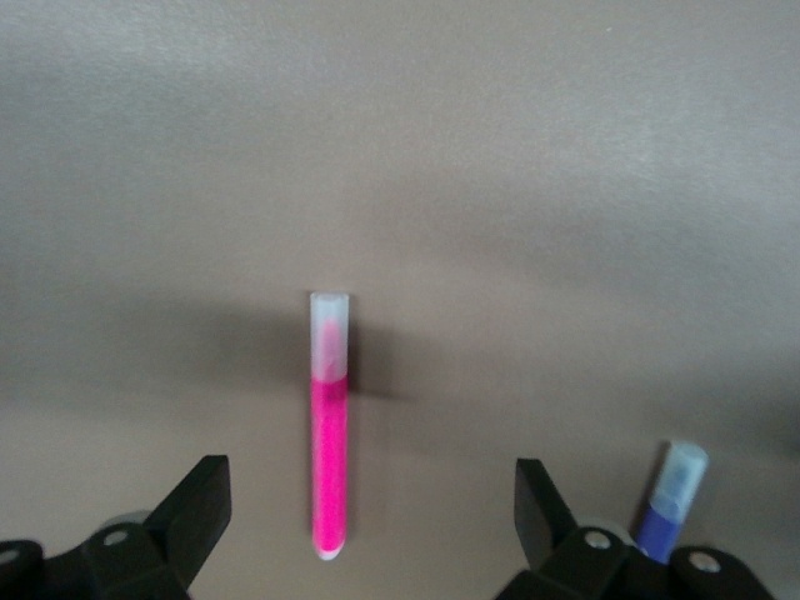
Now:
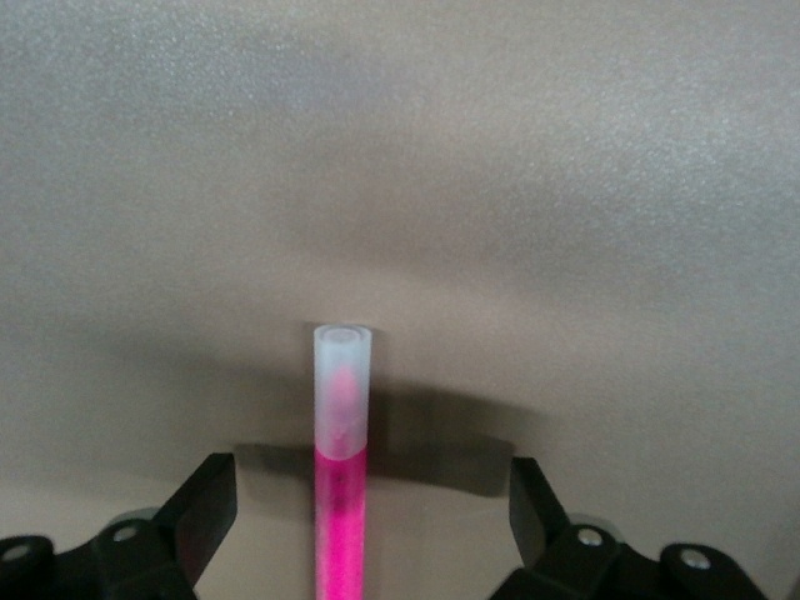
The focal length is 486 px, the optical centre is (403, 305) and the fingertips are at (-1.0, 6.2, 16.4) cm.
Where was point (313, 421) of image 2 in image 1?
[309, 358]
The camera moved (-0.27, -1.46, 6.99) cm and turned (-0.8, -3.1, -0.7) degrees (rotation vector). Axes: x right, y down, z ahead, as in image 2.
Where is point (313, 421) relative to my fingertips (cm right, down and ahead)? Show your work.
Match in image 1: (309, 358)
Lens distortion: small
Without the rotation = (309, 358) rotated by (0.8, 3.1, 0.7) degrees = (336, 350)
Parallax in y = 350 − 421 = -71 px
Pixels from centre = 350 − 305 = 45 px
Depth = (focal length × move down − pixels from centre × move ahead) / parallax = (486 × (-1.46) − 45 × 6.99) / (-71) = (-709.56 − 314.55) / (-71) = -1024.11 / (-71) = 14.4 cm
Right of the camera = (x − centre x) × depth / focal length = (313 − 403) × 14.4 / 486 = -2.7 cm
Down from the camera = (y − centre y) × depth / focal length = (421 − 305) × 14.4 / 486 = 3.4 cm
Offset = (right, down, depth) − fingertips = (-2.7, 3.4, 14.4) − (-1.0, 6.2, 16.4) = (-1.7, -2.8, -2.0) cm
Between the fingers? no
